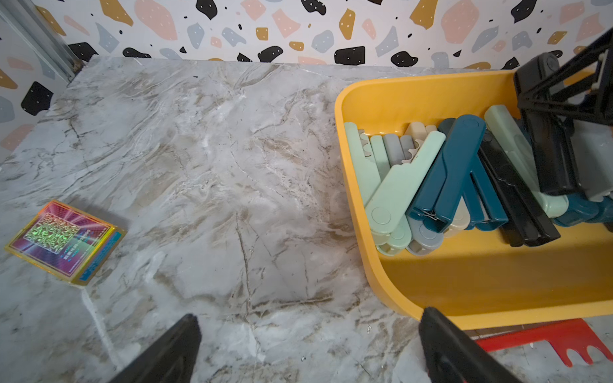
more remote of the small purple patterned card box near (x=64, y=241) and point (x=328, y=113) ... Point (x=328, y=113).
point (x=467, y=262) depth value ... 23.0 cm.
point (x=58, y=30) distance from viewpoint ... 39.1 cm.
